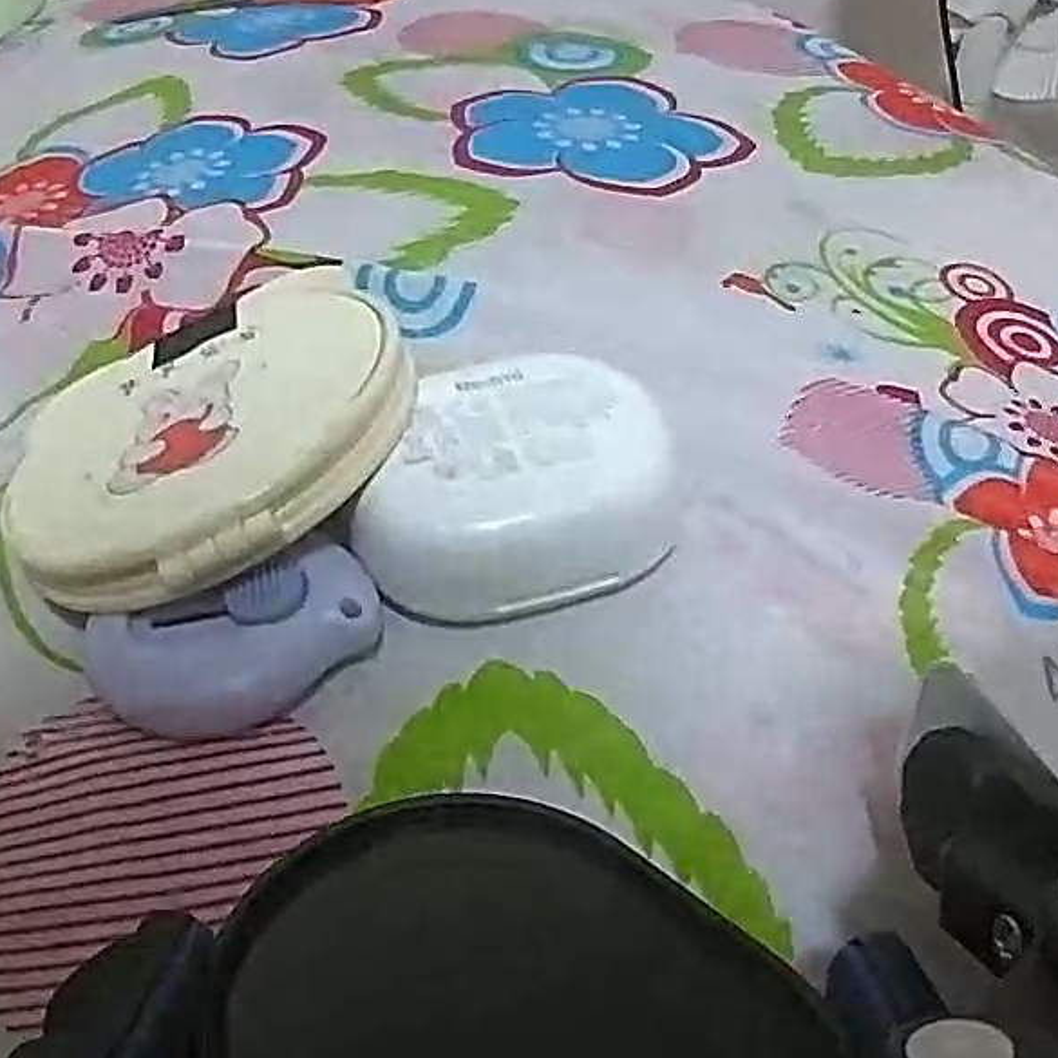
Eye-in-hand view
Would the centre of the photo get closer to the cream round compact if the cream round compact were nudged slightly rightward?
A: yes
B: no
A
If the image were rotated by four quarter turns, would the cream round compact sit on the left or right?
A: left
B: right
A
